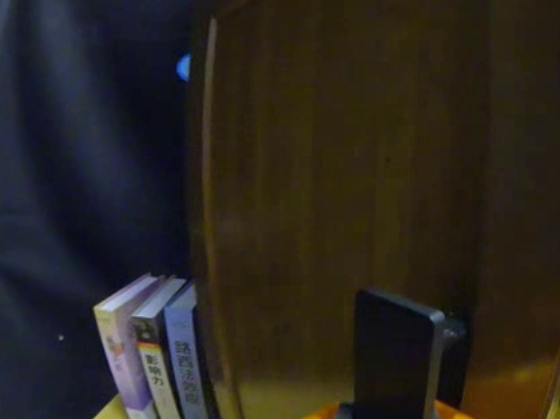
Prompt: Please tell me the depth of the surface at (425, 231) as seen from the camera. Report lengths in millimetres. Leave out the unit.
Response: 149

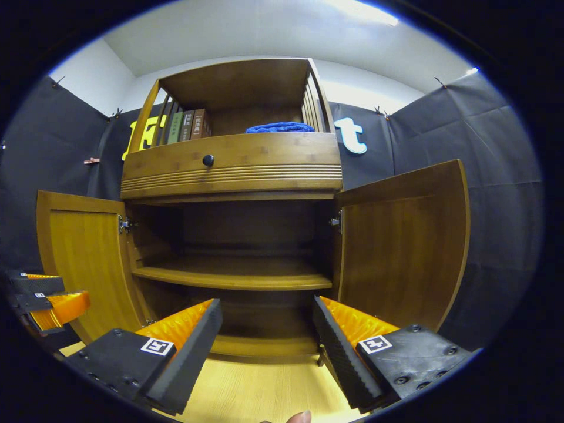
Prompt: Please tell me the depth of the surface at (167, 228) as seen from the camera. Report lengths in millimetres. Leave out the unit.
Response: 566

